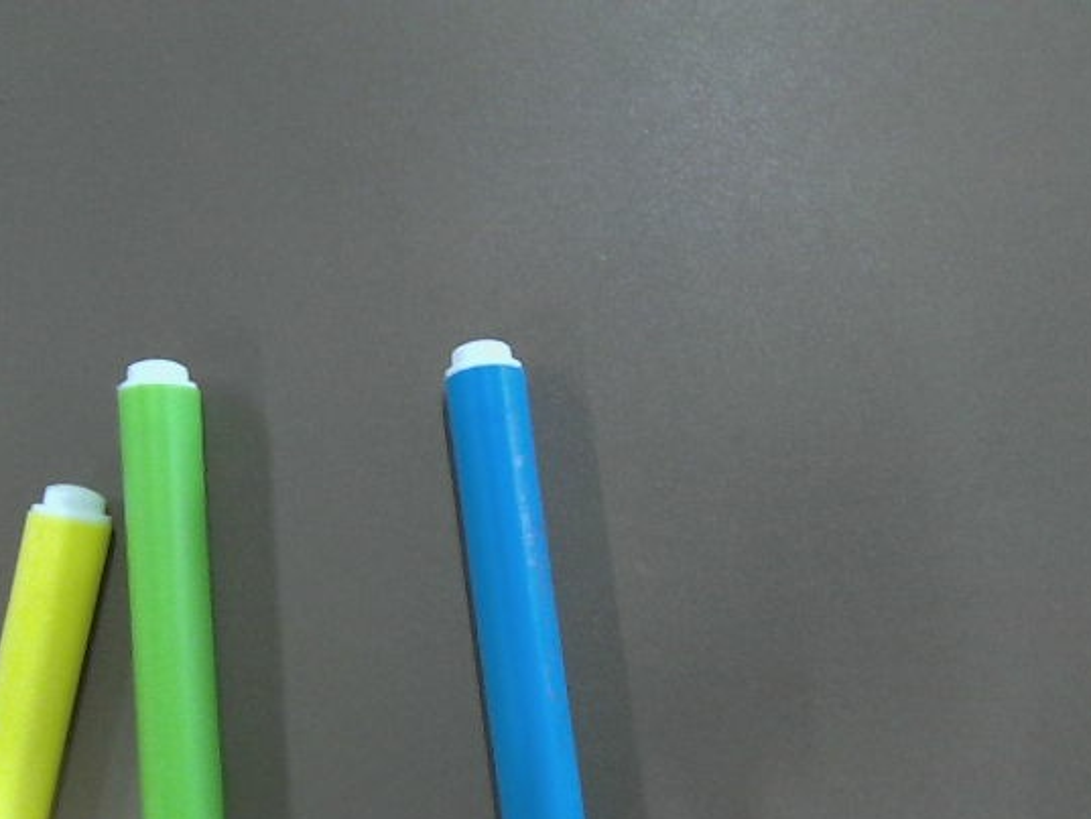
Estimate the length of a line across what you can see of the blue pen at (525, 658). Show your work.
Physical span ~ 1.5 cm
Edge pixels: (482, 665), (560, 654)
Span in the image = sqrt((560 - 482)**2 + (665 - 654)**2) = 79 px
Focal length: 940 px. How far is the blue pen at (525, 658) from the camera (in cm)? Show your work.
Depth = focal length * physical span / span in the image = 940 * 1.5 / 79 = 17.8 cm
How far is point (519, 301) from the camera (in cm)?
19.4
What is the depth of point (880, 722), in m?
0.181
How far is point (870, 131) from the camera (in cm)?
19.3
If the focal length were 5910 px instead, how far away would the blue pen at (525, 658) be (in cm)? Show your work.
Depth = focal length * physical span / span in the image = 5910 * 1.5 / 79 = 112.2 cm
